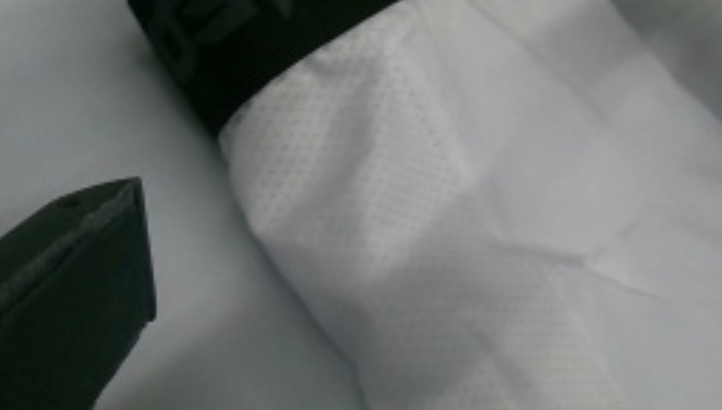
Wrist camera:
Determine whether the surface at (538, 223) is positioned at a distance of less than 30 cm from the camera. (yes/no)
yes
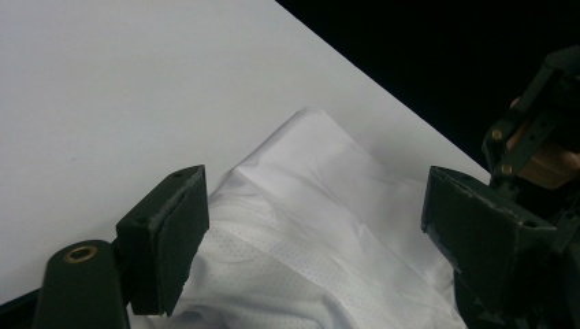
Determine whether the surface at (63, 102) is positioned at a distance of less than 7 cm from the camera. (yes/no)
no
